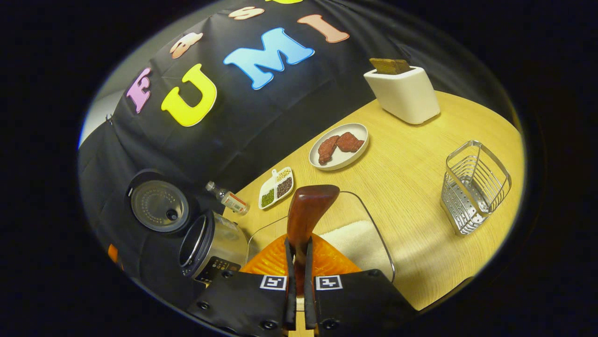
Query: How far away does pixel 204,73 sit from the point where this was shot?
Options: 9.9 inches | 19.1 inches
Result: 19.1 inches
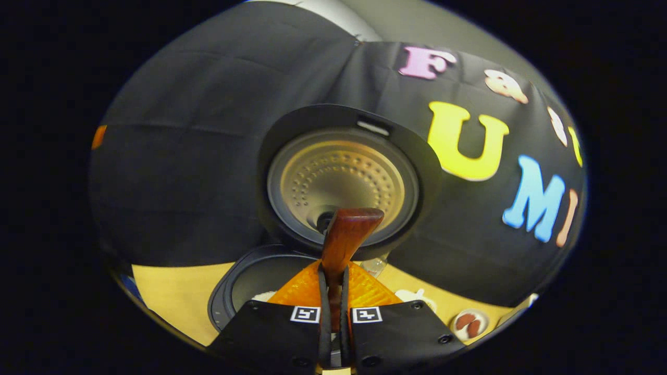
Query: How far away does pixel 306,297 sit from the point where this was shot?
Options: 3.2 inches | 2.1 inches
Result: 3.2 inches
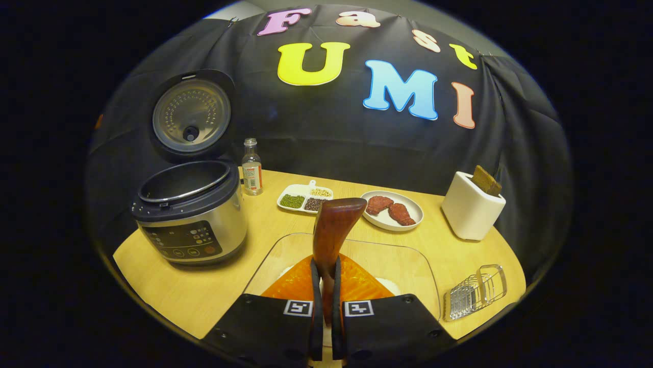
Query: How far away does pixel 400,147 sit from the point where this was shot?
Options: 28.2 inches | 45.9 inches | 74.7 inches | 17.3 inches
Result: 28.2 inches
